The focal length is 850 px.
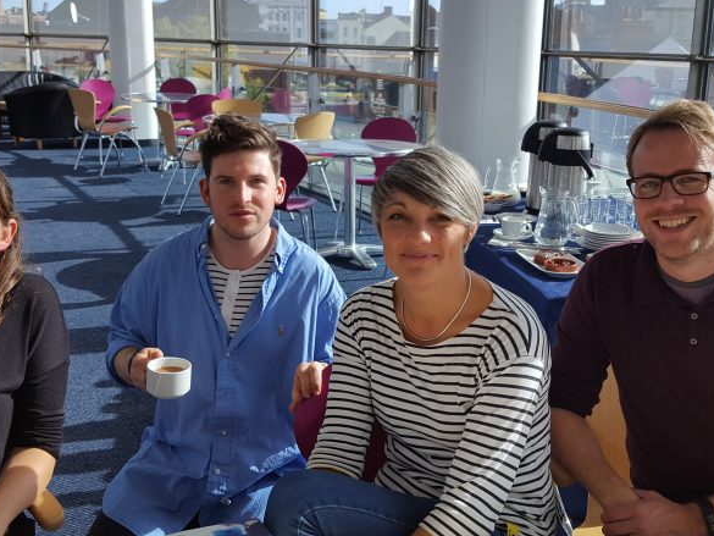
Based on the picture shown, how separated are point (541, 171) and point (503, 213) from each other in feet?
0.82

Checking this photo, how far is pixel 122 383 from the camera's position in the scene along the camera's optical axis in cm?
207

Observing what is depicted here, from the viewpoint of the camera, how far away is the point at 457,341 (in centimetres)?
159

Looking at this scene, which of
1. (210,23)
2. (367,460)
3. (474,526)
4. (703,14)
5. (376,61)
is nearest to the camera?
(474,526)

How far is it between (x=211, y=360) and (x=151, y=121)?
370 inches

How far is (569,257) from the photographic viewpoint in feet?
9.60

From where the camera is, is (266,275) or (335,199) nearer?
(266,275)

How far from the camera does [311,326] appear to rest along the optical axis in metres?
2.01

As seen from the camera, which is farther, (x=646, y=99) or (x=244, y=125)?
(x=646, y=99)

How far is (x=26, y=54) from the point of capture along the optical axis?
14347 mm

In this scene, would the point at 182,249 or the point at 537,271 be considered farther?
the point at 537,271

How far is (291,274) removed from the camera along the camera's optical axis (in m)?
2.01

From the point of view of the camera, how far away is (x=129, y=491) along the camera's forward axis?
6.37 feet

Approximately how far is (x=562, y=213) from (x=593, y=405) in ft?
4.87

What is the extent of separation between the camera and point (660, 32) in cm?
709

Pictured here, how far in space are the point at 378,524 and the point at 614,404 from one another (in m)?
0.74

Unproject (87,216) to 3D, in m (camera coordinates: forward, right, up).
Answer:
(7.19, -2.28, 0.44)

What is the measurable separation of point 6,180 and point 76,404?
6.42 feet

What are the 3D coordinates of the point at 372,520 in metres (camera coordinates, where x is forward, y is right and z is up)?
(1.56, 0.03, -0.46)

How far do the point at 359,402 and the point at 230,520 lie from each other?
0.45 metres

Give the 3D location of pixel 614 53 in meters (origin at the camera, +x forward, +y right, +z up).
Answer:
(7.39, 2.25, 1.88)

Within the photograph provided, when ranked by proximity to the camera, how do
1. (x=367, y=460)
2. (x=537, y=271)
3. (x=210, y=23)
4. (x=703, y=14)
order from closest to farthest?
(x=367, y=460) → (x=537, y=271) → (x=703, y=14) → (x=210, y=23)

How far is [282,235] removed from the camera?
2080 mm
